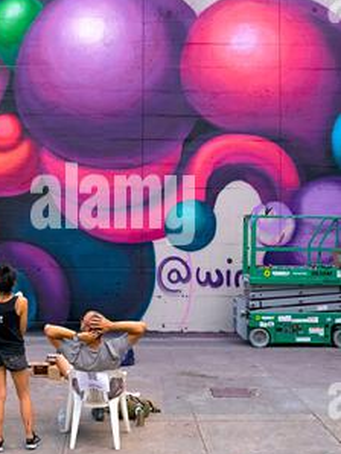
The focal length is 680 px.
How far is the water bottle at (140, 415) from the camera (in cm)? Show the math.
Edge pixels: (140, 405), (140, 425)
True size ≈ 20.1 cm
Size in the image = 425 - 405 = 20 px
Distance = focal length * true size / size in the image = 680 * 20.1 / 20 = 683.4 cm
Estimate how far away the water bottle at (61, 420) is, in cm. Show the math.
Edge pixels: (61, 408), (61, 433)
True size ≈ 24.1 cm
Size in the image = 433 - 408 = 25 px
Distance = focal length * true size / size in the image = 680 * 24.1 / 25 = 655.5 cm
